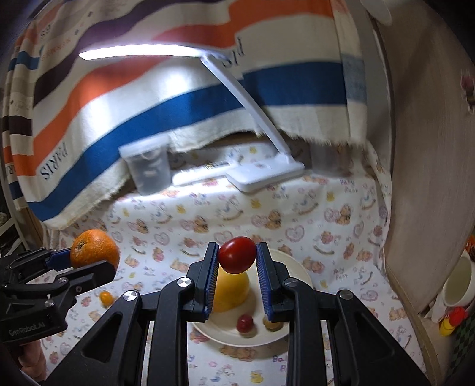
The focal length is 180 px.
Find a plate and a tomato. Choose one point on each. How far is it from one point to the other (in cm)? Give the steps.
Plate: at (294, 267), depth ≈ 28.3 cm
Tomato: at (237, 254), depth ≈ 11.2 cm
Difference across the image ≈ 12.4 cm
Depth difference = 28.3 - 11.2 = 17.1 cm
Distance = sqrt(difference across the image^2 + depth difference^2) = sqrt(12.4^2 + 17.1^2) = 21.1 cm
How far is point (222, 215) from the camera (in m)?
0.316
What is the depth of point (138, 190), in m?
0.334
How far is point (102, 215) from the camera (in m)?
0.340
